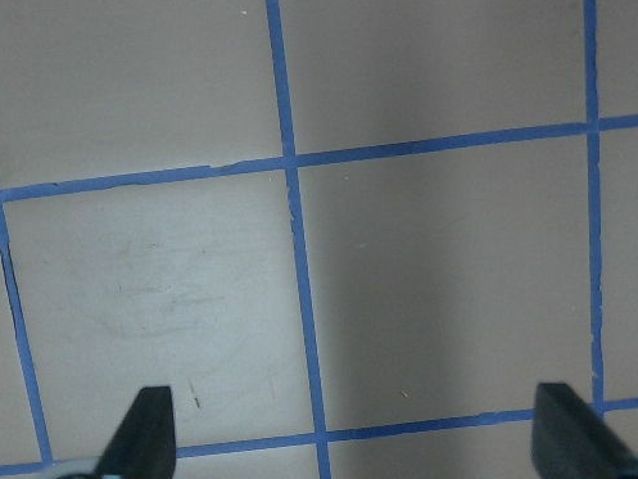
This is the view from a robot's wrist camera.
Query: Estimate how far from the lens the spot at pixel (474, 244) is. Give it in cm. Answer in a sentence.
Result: The spot at pixel (474, 244) has a depth from the camera of 48.7cm.
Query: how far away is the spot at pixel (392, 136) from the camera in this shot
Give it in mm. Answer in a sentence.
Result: The range from the camera to the spot at pixel (392, 136) is 478mm.
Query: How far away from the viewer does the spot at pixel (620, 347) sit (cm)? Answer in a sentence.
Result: From the lens, the spot at pixel (620, 347) is about 49.8cm away.
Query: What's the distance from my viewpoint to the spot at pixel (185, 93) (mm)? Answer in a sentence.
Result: From where the picture was taken, the spot at pixel (185, 93) is about 468mm away.
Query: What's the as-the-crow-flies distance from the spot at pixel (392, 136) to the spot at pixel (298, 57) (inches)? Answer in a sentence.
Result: The straight-line distance between the spot at pixel (392, 136) and the spot at pixel (298, 57) is 3.8in.
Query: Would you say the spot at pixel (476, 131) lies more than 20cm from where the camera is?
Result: yes
